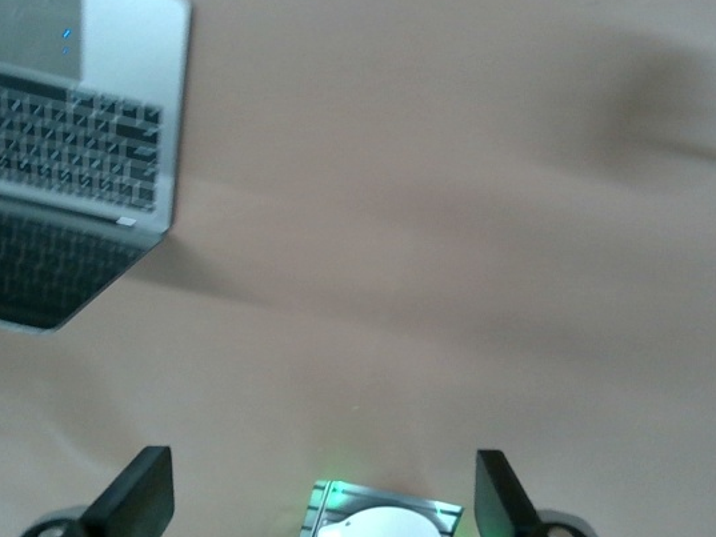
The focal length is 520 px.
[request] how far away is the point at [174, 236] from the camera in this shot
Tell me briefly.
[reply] Measured from the camera, the point at [174, 236] is 51.5 cm away.
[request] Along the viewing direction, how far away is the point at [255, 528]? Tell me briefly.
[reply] The estimated depth of the point at [255, 528] from the camera is 68.8 cm.
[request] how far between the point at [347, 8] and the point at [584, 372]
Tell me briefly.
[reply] The 3D distance between the point at [347, 8] and the point at [584, 372] comes to 44.8 cm.
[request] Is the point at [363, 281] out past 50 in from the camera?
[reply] nope
